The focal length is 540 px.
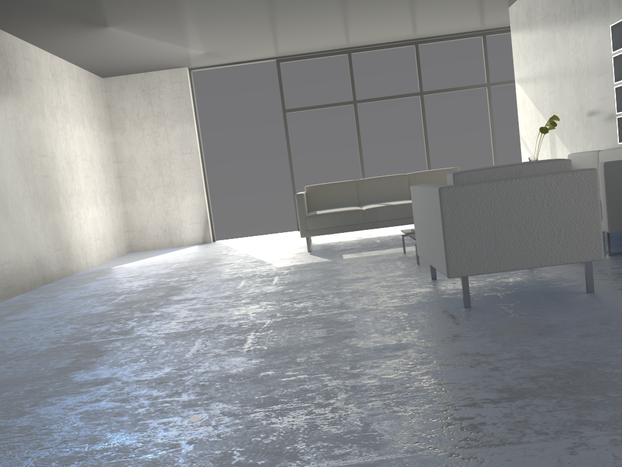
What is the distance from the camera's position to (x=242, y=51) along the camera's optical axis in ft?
23.4

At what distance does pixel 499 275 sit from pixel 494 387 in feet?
5.51

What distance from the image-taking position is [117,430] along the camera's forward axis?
66.7 inches

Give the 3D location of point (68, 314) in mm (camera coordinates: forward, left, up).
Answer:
(3721, 1672, -556)

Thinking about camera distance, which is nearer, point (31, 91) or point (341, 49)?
point (31, 91)

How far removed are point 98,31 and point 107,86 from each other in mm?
2155

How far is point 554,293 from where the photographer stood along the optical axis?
2.67m

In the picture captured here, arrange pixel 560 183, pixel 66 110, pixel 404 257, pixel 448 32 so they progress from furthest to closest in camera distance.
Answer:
pixel 448 32 → pixel 66 110 → pixel 404 257 → pixel 560 183

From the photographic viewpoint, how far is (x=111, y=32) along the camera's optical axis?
5654mm

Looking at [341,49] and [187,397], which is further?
[341,49]

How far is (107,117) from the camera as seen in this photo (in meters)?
7.58

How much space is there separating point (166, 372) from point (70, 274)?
427 cm

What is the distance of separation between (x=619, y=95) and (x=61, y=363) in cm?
463

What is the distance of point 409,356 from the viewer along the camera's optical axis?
2.03 m

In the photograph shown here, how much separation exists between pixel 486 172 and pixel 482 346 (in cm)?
93

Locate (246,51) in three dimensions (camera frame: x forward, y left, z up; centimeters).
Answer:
(715, 86, 241)

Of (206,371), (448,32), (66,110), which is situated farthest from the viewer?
(448,32)

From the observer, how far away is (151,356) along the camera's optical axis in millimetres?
2451

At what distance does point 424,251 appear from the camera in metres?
3.09

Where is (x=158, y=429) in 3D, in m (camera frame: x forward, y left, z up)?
(1.66, 0.47, -0.60)

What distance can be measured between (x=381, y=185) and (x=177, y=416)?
4479 mm

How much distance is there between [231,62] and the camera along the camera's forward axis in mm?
7609

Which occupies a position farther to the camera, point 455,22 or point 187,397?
point 455,22
